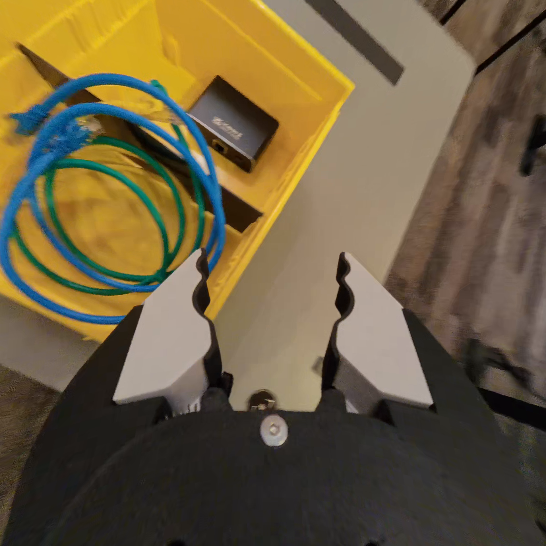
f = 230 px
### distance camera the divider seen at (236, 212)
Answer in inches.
It's about 8.5 inches away.

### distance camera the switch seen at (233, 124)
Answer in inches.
It's about 9.7 inches away.

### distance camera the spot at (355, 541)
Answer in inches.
It's about 1.4 inches away.

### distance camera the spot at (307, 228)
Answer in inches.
It's about 11.4 inches away.

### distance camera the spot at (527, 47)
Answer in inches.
It's about 70.8 inches away.

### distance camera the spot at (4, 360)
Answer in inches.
It's about 7.6 inches away.

